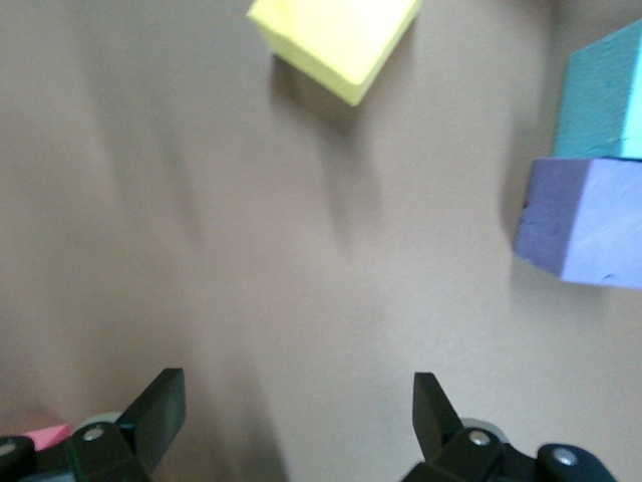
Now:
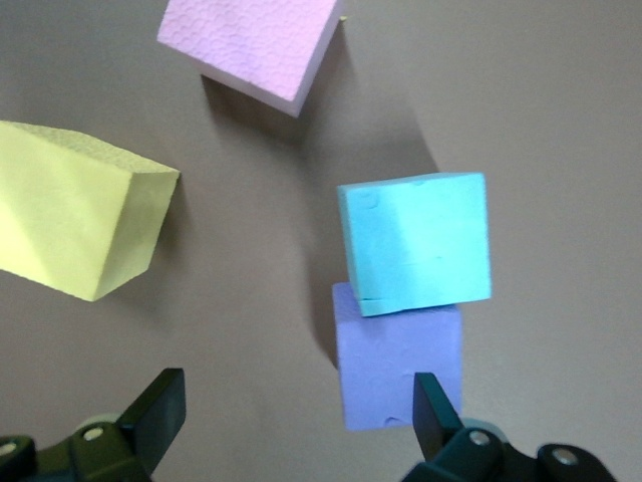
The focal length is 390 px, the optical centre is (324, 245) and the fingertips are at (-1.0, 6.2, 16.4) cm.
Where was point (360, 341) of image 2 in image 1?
[608, 186]
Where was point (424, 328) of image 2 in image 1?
out of view
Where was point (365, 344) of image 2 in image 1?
[612, 189]
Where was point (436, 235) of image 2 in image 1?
out of view
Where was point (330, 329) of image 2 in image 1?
[516, 208]
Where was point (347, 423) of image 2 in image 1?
[564, 273]
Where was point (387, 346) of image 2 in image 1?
[633, 196]
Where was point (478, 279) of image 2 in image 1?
out of view
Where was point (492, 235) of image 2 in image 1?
out of view
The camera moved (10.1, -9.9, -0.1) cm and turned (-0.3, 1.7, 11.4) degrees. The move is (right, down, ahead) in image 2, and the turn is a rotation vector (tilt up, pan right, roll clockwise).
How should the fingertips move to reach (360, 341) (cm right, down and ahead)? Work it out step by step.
Same point in image 1: (608, 186)
Lens distortion: small
Without the rotation = (608, 186) rotated by (0.3, -1.7, -11.4) degrees = (574, 132)
Parallax in x = 574 - 360 = 214 px
Pixels from centre = 574 - 324 = 250 px
Depth = (focal length × move right - pixels from centre × move ahead) / parallax = (390 × 10.1 - 250 × (-0.1)) / 214 = (3939 - (-25)) / 214 = 3964 / 214 = 18.5 cm
Right of the camera = (x - centre x) × depth / focal length = (360 - 324) × 18.5 / 390 = 1.7 cm
Down from the camera = (y - centre y) × depth / focal length = (341 - 245) × 18.5 / 390 = 4.6 cm
Offset = (right, down, depth) - fingertips = (1.7, 4.6, 18.5) - (-1.0, 6.2, 16.4) = (2.7, -1.6, 2.1) cm
Between the fingers? no
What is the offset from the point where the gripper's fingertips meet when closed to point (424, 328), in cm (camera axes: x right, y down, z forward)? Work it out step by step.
Same point in image 1: out of view, so can't triangulate
Depth by eye ≈ 18.3 cm
Right of the camera = (x - centre x) × depth / focal length = (424 - 324) × 18.3 / 390 = 4.7 cm
Down from the camera = (y - centre y) × depth / focal length = (328 - 245) × 18.3 / 390 = 3.9 cm
Offset = (right, down, depth) - fingertips = (4.7, 3.9, 18.3) - (-1.0, 6.2, 16.4) = (5.7, -2.3, 1.9) cm
Between the fingers? no
